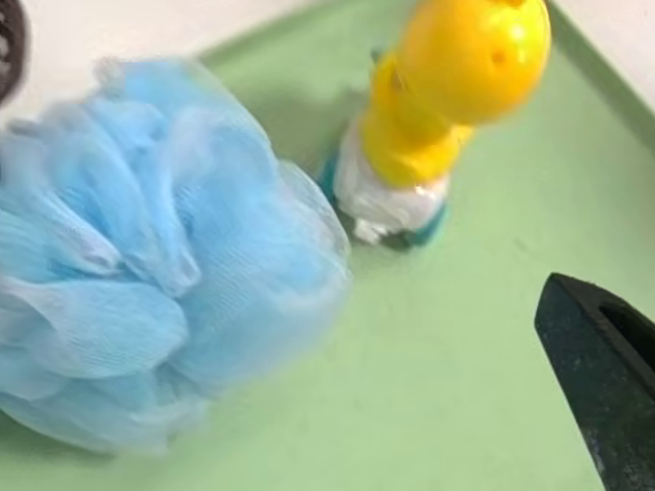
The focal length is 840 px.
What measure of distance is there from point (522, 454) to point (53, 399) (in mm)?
206

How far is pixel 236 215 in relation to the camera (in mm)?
241

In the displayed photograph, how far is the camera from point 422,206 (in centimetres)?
36.3

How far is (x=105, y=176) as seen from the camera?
226 mm

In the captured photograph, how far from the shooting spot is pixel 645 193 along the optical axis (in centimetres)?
45.5

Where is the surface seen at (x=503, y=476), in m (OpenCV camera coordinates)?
(0.071, 0.096, 0.357)

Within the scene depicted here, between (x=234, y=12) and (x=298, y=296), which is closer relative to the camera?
(x=298, y=296)

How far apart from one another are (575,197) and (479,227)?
2.30 inches

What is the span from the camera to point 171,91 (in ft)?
0.838

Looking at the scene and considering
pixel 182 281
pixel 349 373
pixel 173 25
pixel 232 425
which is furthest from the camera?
pixel 173 25

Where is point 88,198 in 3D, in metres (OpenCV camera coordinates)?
(-0.066, -0.013, 0.226)

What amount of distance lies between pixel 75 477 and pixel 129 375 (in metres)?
0.082

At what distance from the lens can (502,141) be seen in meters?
0.440

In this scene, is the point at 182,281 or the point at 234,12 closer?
the point at 182,281

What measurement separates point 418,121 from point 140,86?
0.130m

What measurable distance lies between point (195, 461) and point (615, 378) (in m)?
0.229

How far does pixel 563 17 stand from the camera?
0.482 meters

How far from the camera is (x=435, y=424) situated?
0.357 m

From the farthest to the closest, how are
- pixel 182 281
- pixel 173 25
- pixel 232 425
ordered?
pixel 173 25 > pixel 232 425 > pixel 182 281

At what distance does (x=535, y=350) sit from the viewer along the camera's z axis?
0.391 meters

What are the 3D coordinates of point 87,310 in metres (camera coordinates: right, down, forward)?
(-0.066, 0.018, 0.221)

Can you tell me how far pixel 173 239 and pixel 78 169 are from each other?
33 millimetres

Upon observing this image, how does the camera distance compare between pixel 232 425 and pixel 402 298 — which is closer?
pixel 232 425
